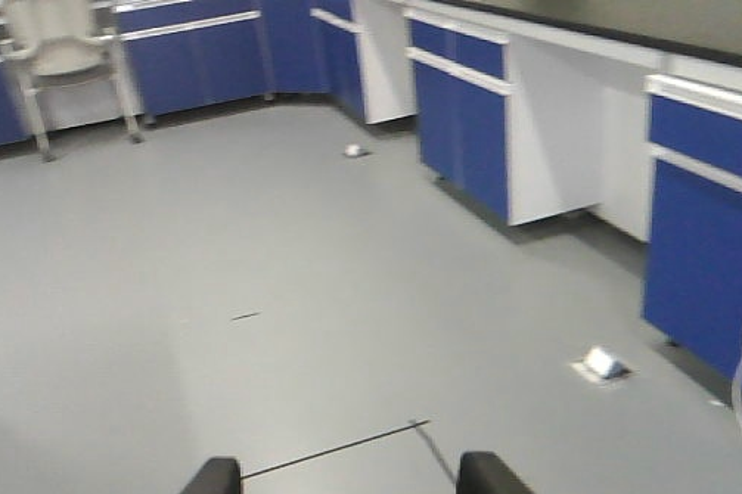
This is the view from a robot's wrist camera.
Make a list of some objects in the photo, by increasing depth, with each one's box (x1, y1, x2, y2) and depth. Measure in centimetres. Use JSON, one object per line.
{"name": "blue and white cabinet", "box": [406, 9, 600, 224], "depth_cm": 223.7}
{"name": "blue and white cabinet", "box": [311, 0, 416, 124], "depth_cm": 344.4}
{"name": "beige metal chair", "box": [1, 0, 143, 161], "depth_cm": 383.0}
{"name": "blue and white cabinet", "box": [115, 0, 270, 115], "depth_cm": 422.5}

